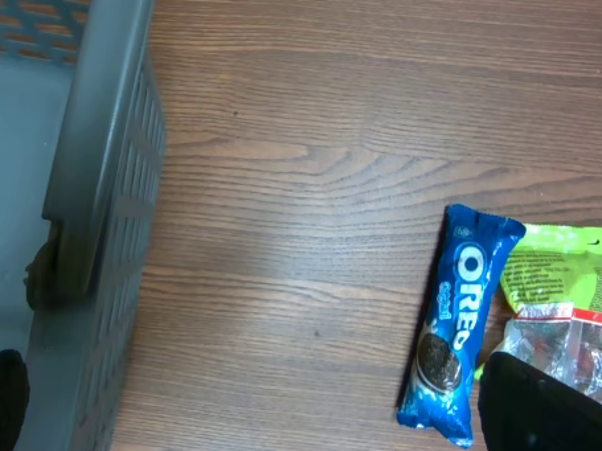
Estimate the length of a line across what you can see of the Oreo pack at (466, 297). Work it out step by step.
Physical size ≈ 18.7 cm
Edges: (434, 426), (487, 214)
Size in the image = √((487 − 434)² + (426 − 214)²) = 219 px
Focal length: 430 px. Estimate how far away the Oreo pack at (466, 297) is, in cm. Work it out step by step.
Depth = focal length × physical size ÷ size in the image = 430 × 18.7 ÷ 219 = 36.7 cm
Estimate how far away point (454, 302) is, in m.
0.362
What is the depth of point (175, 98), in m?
0.390
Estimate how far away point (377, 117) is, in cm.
39.6
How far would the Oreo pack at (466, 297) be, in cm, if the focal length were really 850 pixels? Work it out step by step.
Depth = focal length × physical size ÷ size in the image = 850 × 18.7 ÷ 219 = 72.6 cm
